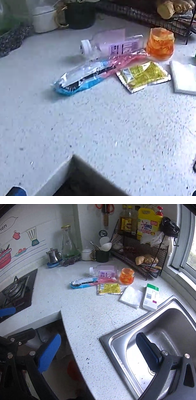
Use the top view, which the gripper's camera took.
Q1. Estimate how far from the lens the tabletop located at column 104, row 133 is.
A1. Around 0.288 meters

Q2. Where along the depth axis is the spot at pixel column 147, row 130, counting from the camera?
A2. Around 0.290 meters

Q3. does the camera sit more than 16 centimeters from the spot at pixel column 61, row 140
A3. Yep

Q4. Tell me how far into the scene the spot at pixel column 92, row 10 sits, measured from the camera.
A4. Around 0.522 meters

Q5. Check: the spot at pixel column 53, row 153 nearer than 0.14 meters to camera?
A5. Nope

